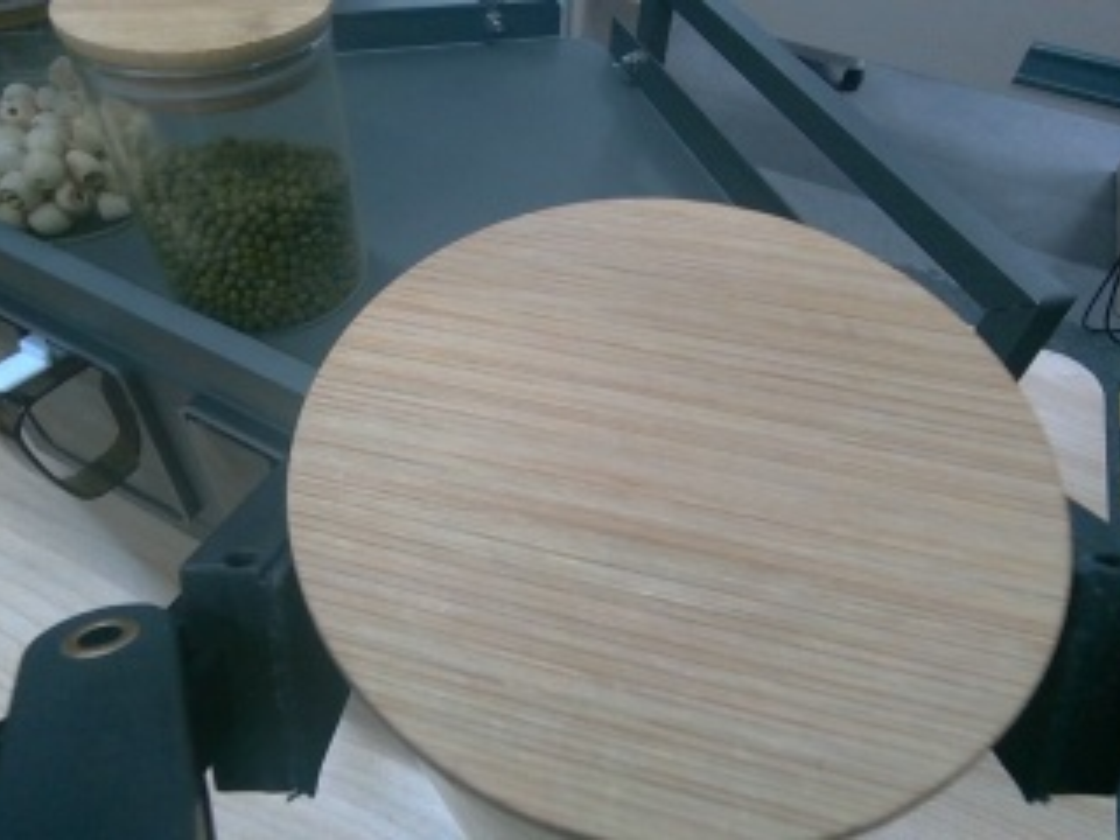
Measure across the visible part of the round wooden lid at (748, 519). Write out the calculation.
Actual size: about 7.1 cm
Edge pixels: (288, 519), (1065, 519)
Apparent size = 1065 - 288 = 777 px
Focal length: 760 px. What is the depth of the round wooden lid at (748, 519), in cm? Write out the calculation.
Distance = focal length * actual size / apparent size = 760 * 7.1 / 777 = 6.9 cm
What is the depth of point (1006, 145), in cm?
182.4
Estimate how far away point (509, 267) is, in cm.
8.5
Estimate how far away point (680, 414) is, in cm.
7.5
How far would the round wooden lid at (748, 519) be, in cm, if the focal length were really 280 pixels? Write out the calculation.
Distance = focal length * actual size / apparent size = 280 * 7.1 / 777 = 2.6 cm
